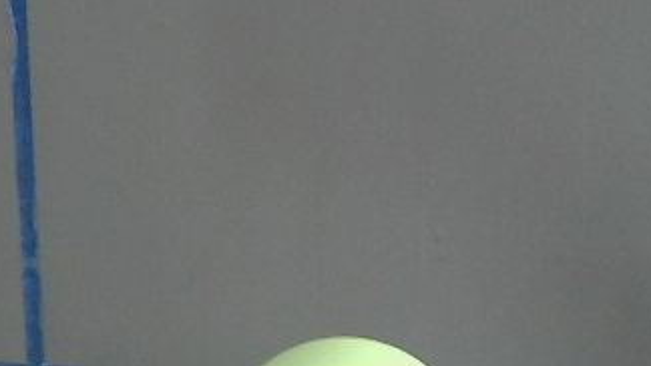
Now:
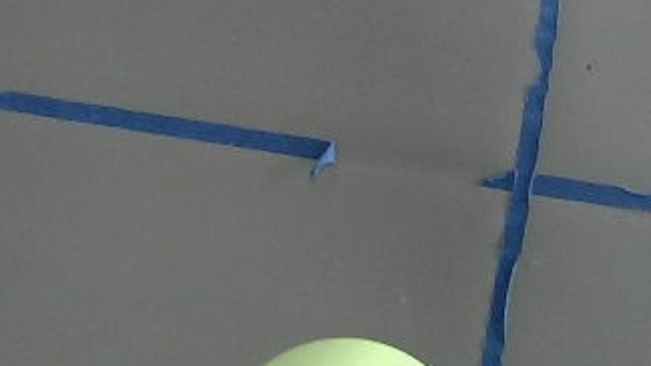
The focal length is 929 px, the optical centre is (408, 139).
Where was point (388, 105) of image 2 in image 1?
out of view
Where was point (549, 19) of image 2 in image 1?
out of view
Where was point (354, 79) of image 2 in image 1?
[636, 343]
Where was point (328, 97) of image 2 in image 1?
[612, 362]
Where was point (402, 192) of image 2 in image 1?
out of view
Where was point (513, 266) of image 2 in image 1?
out of view
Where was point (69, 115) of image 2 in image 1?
out of view
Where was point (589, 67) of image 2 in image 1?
out of view
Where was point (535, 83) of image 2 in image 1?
out of view
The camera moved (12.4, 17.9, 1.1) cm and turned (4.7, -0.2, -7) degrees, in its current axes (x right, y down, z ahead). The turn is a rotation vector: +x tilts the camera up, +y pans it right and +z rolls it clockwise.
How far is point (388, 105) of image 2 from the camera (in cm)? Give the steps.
In image 1: out of view, so can't triangulate
Depth ≈ 43.5 cm
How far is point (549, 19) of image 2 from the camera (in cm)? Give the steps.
In image 1: out of view, so can't triangulate
Depth ≈ 42.4 cm
